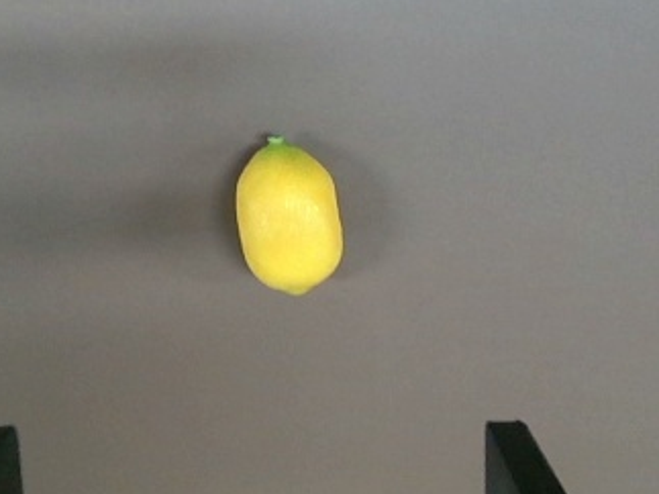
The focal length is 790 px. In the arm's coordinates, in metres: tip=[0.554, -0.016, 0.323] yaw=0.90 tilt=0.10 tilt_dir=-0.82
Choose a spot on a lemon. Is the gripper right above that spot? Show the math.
Lemon: pixel (290, 229)
Where the gripper would land: (291, 128)
Error right in the picture ≈ 0.001 m
Error up in the picture ≈ -0.044 m
Picture right, in the arm's axes = (cos(yaw), sin(yaw)) = (cos(0.90), sin(0.90)) = (0.622, 0.783)
Picture up, in the arm's axes = (-sin(yaw), cos(yaw)) = (-0.783, 0.622)
Move = error right * picture right + error up * picture up = 0.001 * (0.622, 0.783) + (-0.044) * (-0.783, 0.622) = (0.035, -0.027) m
Target = tip + move = (0.554, -0.016) + (0.035, -0.027) = (0.589, -0.043) m
Distance to move = sqrt(0.035^2 + (-0.027)^2) = 0.044 m
Lined up (within 0.02 m)? 0.044 >= 0.02, so no
